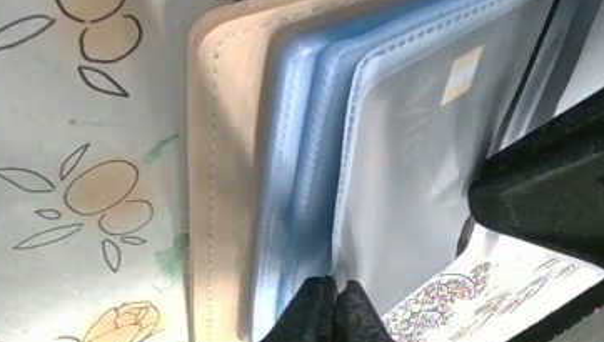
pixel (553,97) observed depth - 6.2 in
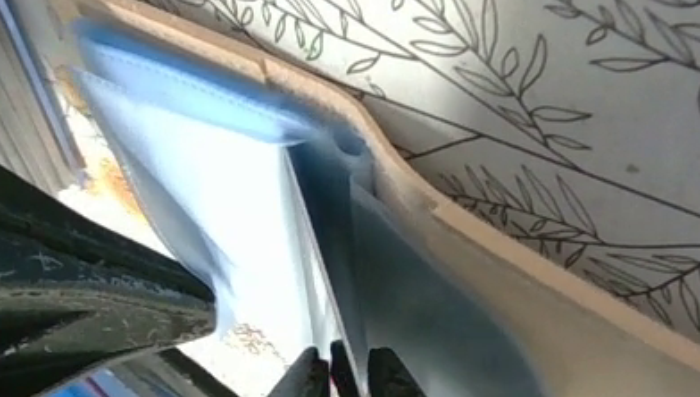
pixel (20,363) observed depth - 7.1 in
